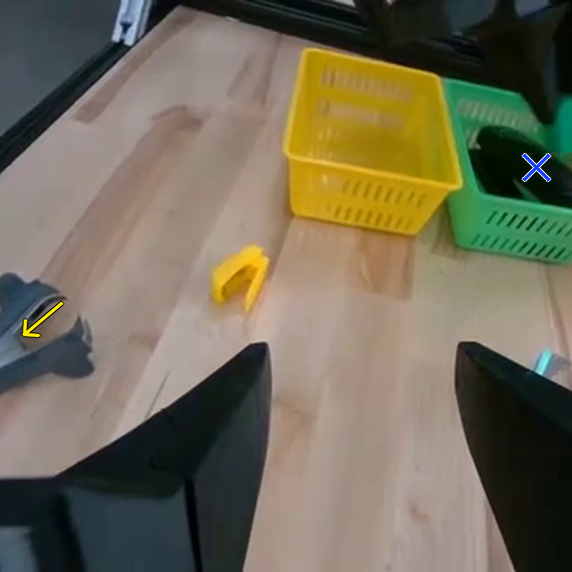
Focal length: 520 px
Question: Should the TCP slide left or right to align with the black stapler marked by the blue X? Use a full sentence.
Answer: Relative to the end effector, the black stapler marked by the blue X falls on the right.

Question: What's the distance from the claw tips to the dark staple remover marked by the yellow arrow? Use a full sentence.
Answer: The gap from the gripper tips to the dark staple remover marked by the yellow arrow is around 215 millimeters.

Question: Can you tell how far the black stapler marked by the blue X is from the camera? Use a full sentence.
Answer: The black stapler marked by the blue X appears at a camera distance of 374 millimeters.

